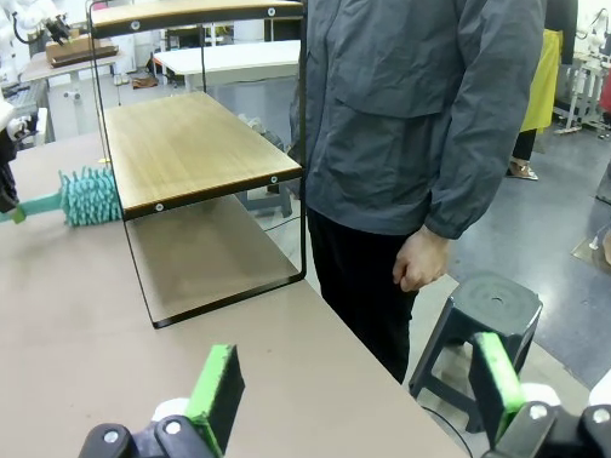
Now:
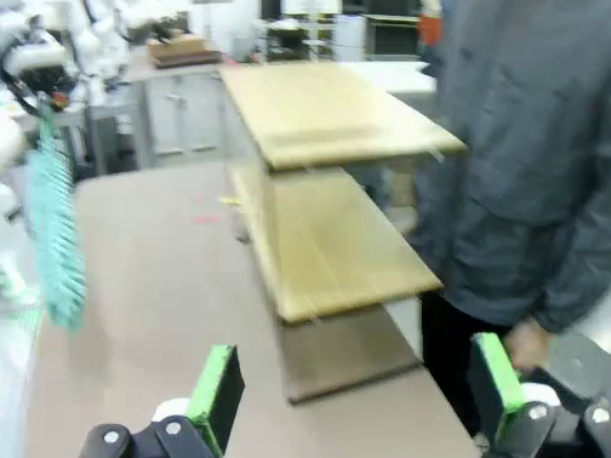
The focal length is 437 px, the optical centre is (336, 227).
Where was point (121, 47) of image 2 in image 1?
[21, 54]
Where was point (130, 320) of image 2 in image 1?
[5, 271]
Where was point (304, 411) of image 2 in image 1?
[172, 333]
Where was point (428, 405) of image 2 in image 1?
[311, 315]
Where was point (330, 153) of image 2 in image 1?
[154, 13]
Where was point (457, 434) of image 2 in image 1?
[347, 341]
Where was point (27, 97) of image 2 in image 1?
out of view
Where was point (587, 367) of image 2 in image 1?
[510, 305]
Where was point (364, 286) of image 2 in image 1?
[215, 175]
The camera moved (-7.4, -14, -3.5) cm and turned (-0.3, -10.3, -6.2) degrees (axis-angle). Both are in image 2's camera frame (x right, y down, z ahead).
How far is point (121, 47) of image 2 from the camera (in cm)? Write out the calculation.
Match in image 1: (21, 54)
Lens distortion: too large to triangulate
Depth ≈ 255.9 cm
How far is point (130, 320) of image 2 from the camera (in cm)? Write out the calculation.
Match in image 1: (5, 271)
Lens distortion: too large to triangulate
Depth ≈ 66.3 cm
